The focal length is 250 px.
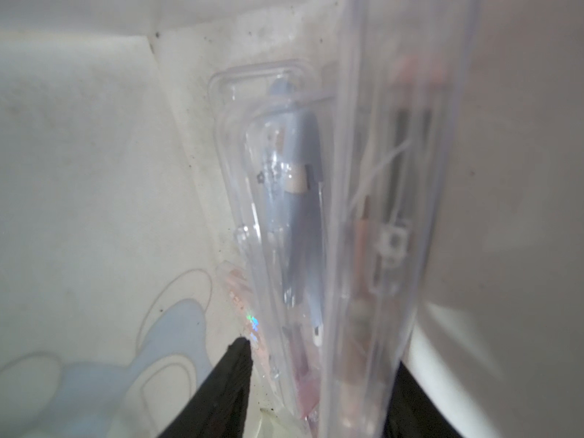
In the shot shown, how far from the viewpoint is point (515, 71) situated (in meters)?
0.06

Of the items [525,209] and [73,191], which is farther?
[73,191]

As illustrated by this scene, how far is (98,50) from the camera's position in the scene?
0.322 feet

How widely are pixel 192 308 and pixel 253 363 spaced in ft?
0.26

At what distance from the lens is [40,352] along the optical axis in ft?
0.33

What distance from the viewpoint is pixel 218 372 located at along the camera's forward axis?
0.08 metres

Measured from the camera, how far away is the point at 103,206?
0.11 metres

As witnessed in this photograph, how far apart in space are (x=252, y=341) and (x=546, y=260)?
0.16 m

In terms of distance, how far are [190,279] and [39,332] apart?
58mm

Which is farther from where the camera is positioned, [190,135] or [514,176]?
[190,135]

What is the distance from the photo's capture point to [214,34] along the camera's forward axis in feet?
0.32

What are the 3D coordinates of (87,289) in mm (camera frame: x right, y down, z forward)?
(-85, 28, 110)

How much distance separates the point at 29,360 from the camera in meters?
0.10

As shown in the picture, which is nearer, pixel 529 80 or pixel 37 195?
pixel 529 80

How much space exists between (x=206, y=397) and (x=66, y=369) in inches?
3.18

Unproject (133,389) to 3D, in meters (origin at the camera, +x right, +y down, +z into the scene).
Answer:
(-0.078, 0.079, 0.129)

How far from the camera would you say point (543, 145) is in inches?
2.27
